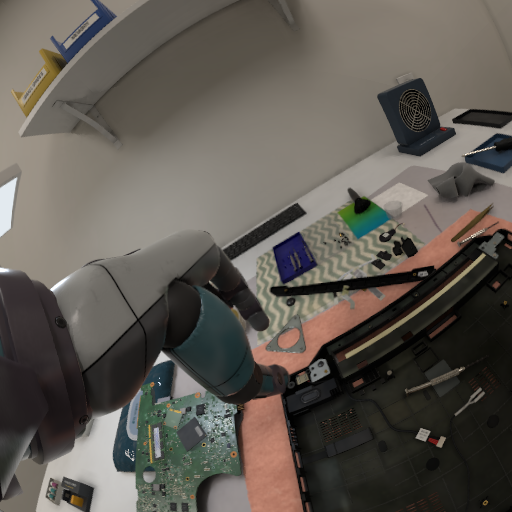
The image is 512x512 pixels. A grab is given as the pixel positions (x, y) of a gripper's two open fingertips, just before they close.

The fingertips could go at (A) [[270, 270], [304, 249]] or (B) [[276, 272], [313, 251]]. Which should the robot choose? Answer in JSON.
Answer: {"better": "B", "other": "slips"}

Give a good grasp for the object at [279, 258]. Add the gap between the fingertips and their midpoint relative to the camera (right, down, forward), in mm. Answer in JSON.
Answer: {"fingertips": [[274, 268], [312, 245]], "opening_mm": 90, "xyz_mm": [75, 3, 480]}

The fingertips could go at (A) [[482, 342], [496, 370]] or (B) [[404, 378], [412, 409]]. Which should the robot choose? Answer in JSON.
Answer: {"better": "B", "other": "slips"}

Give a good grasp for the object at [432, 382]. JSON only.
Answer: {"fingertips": [[419, 370], [429, 403]]}

